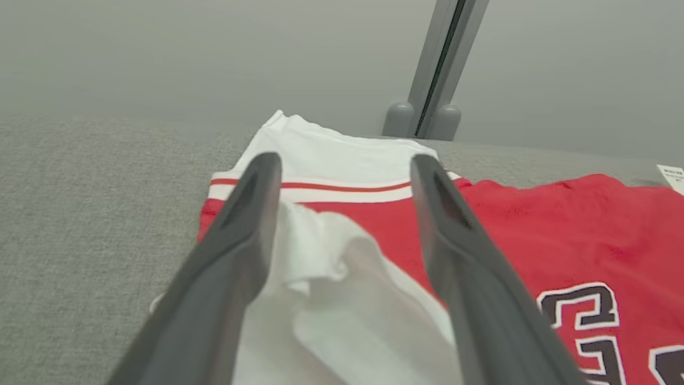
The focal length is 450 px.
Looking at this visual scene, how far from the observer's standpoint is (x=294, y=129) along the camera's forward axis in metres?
0.334

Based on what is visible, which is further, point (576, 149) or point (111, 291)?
point (576, 149)

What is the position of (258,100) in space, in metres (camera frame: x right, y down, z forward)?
(-0.115, -0.128, 0.608)

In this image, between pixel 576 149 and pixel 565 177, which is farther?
pixel 576 149

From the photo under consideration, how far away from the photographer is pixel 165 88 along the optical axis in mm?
584

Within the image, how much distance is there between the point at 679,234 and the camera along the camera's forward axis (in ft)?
0.945

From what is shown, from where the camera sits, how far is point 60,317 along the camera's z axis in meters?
0.193

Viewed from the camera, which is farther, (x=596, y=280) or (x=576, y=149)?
(x=576, y=149)

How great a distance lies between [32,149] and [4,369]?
15.2 cm

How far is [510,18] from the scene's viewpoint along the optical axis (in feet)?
1.866

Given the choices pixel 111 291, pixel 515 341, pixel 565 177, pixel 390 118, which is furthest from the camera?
pixel 390 118

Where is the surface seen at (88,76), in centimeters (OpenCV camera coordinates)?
(-32.5, -14.9, 56.4)

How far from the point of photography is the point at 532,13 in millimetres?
565

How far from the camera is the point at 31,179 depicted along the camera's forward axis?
254 millimetres

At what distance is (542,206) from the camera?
0.940 ft

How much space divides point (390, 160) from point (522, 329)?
0.830 feet

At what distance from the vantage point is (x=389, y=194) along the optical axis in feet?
0.922

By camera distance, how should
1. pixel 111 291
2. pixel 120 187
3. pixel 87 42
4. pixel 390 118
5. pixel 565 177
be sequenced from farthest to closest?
1. pixel 390 118
2. pixel 87 42
3. pixel 565 177
4. pixel 120 187
5. pixel 111 291

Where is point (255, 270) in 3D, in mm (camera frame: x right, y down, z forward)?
(-16, 14, 86)

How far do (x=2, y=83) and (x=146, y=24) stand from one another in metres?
0.210

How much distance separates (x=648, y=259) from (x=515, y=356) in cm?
25.6

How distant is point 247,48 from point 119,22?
153 millimetres

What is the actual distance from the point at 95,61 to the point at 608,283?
589mm
